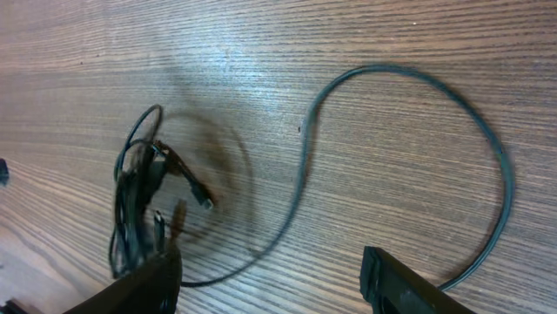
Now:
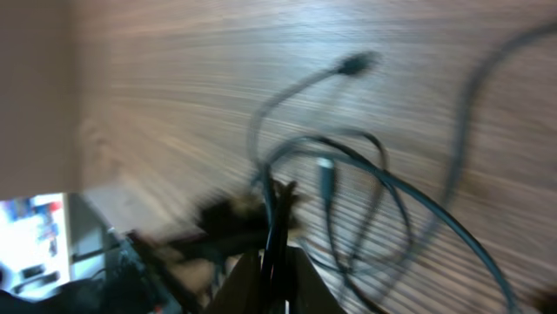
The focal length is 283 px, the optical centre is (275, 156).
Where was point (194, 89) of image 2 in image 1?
[78, 130]
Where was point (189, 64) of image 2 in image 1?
[70, 105]
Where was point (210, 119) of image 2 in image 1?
[97, 161]
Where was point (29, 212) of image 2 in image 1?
out of view
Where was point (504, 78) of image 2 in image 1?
[335, 115]
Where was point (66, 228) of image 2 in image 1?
out of view
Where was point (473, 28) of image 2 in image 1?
[309, 76]
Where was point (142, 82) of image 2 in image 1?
[15, 124]
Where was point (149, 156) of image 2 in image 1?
[28, 207]
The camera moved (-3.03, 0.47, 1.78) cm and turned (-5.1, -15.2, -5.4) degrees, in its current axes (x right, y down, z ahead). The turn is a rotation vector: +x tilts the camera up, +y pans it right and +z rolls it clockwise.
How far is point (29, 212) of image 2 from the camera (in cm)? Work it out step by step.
Match in image 1: out of view, so can't triangulate
Depth by eye ≈ 181.3 cm
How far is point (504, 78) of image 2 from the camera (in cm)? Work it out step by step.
Match in image 1: (335, 115)
Lens distortion: small
Corrected for the turn = (335, 115) rotated by (5.1, 15.2, 5.4) degrees = (428, 94)
Shift in x = 428 - 504 = -76 px
Pixels from centre = 428 - 275 = 153 px
Depth = (focal length · move right - pixels from centre · move ahead) / shift = (283 · (-3.03) - 153 · 1.78) / (-76) = (-857.49 - 272.34) / (-76) = -1129.83 / (-76) = 14.9 cm
